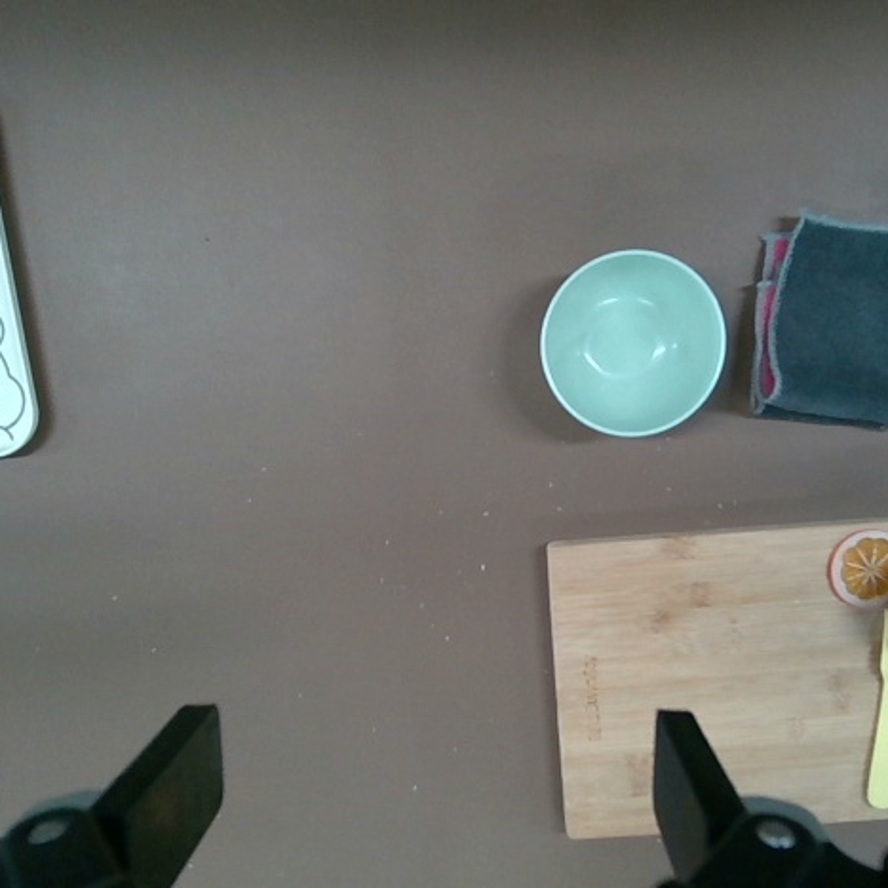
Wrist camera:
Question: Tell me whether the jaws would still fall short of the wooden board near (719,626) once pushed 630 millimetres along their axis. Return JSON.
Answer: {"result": false}

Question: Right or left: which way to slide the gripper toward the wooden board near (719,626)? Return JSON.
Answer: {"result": "right"}

